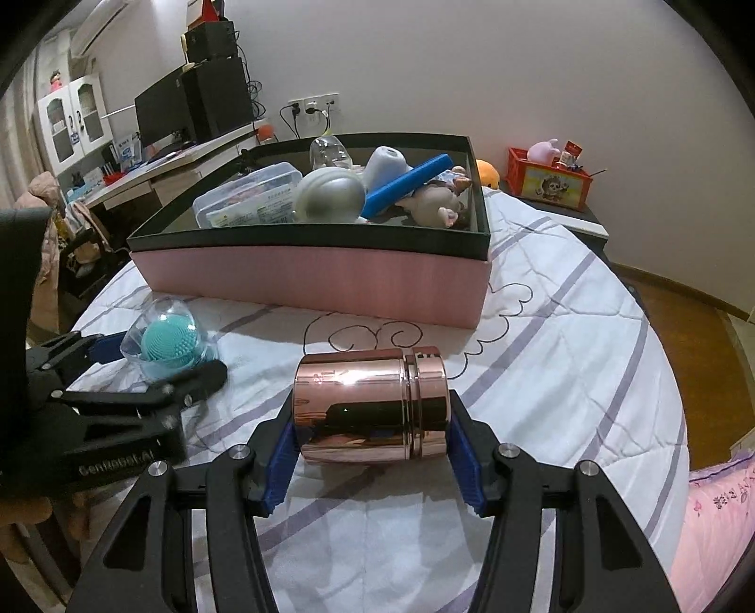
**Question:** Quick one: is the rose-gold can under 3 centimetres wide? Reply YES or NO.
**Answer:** NO

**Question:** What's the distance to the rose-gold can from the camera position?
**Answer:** Depth: 9 centimetres.

